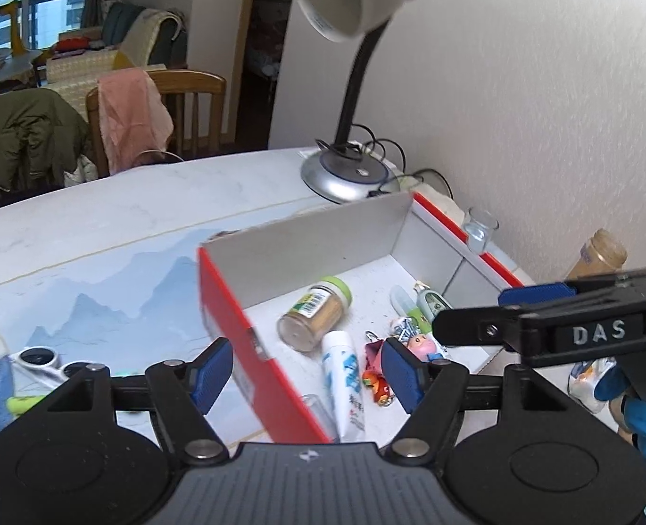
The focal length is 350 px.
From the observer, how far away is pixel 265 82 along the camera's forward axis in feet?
10.181

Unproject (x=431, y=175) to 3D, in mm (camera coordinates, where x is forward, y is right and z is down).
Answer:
(736, 240, -190)

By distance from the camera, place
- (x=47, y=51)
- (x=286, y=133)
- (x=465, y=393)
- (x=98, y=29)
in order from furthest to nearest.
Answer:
(x=98, y=29) > (x=47, y=51) > (x=286, y=133) > (x=465, y=393)

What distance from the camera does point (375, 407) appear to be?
1.065ft

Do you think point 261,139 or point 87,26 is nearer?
point 261,139

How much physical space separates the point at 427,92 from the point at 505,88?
18.4 centimetres

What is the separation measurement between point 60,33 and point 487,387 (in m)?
4.918

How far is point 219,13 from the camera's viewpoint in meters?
1.566

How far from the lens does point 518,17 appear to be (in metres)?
0.450

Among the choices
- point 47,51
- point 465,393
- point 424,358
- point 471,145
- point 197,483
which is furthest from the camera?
point 47,51

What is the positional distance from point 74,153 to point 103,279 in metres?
0.820

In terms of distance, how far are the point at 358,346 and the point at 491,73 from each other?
556mm

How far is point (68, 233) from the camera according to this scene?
15.64 inches

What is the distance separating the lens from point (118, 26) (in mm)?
2181

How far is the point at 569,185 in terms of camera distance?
1.639ft

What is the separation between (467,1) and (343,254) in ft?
1.877

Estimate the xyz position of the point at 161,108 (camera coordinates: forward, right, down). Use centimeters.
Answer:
(95.4, -50.3, -48.4)

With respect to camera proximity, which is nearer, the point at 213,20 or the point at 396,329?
the point at 396,329

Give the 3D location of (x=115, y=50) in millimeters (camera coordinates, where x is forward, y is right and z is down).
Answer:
(1811, -1423, -1473)

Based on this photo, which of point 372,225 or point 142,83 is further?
point 142,83

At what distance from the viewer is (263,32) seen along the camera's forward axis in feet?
10.550

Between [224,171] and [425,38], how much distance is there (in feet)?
1.661

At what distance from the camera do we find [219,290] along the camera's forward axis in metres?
0.265
